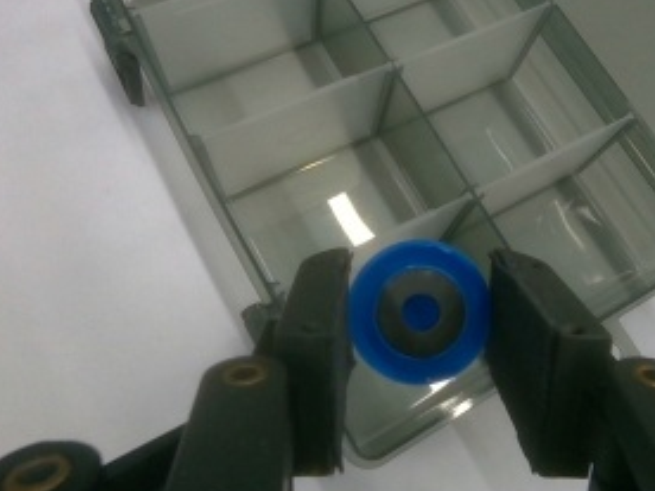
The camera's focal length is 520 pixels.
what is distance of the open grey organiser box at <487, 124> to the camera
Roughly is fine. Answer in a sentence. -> The camera depth at the open grey organiser box at <487, 124> is 199 mm.
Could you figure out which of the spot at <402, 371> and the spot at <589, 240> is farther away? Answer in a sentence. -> Looking at the spot at <402, 371> and the spot at <589, 240>, the one further back is the spot at <589, 240>.
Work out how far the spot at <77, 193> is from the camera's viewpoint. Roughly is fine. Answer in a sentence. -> The photo places the spot at <77, 193> at a depth of 184 mm.
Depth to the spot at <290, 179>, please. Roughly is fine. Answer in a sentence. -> Measured from the camera, the spot at <290, 179> is 188 mm away.
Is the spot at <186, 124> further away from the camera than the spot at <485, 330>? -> Yep
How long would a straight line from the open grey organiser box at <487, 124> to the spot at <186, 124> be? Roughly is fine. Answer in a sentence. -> The segment joining the open grey organiser box at <487, 124> and the spot at <186, 124> has a length of 114 mm.
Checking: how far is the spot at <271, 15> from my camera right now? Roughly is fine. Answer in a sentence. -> Seen from the camera, the spot at <271, 15> lies at a depth of 184 mm.
